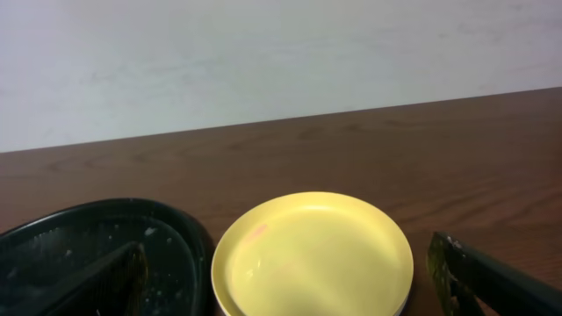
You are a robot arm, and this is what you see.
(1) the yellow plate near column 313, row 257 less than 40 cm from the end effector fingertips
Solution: Yes.
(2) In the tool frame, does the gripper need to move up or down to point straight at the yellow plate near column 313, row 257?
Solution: Down.
